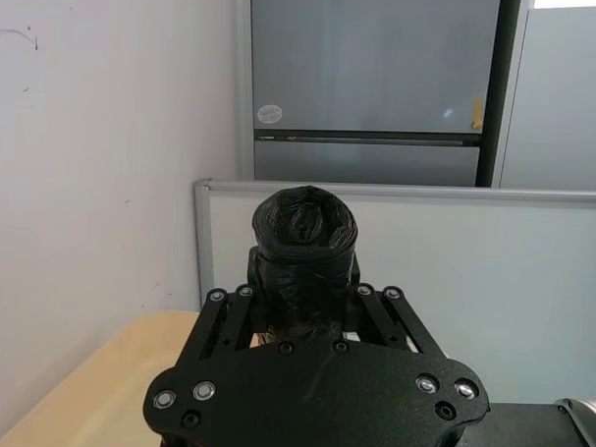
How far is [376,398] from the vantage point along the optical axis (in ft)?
0.322

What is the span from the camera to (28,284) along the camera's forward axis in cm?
43.1

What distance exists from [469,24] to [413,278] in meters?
0.631

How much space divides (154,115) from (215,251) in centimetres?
30.2

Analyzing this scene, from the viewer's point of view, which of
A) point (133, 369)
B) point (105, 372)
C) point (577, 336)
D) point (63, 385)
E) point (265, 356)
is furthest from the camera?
point (577, 336)

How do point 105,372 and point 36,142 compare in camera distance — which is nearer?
point 36,142

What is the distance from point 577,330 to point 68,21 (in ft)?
3.200

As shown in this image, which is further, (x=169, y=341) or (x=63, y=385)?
(x=169, y=341)

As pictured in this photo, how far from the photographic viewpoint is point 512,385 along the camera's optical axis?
0.785 metres

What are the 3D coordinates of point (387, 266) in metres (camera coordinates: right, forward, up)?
(0.177, 0.767, -0.086)

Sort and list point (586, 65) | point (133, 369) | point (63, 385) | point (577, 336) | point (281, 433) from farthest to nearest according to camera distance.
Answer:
point (586, 65) → point (577, 336) → point (133, 369) → point (63, 385) → point (281, 433)

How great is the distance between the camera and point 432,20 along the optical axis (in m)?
0.927

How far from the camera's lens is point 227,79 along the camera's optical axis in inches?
36.79

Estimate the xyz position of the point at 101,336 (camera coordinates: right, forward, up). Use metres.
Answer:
(-0.286, 0.558, -0.164)

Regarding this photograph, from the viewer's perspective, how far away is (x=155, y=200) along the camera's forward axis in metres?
0.673

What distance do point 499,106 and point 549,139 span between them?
0.142 metres

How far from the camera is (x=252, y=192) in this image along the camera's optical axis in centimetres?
77.3

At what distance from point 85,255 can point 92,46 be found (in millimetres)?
275

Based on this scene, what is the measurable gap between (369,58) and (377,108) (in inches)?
4.85

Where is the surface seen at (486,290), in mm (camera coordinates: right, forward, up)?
(367, 748, -130)

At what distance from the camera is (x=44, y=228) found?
44.7 centimetres

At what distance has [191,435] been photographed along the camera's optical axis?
0.091 m
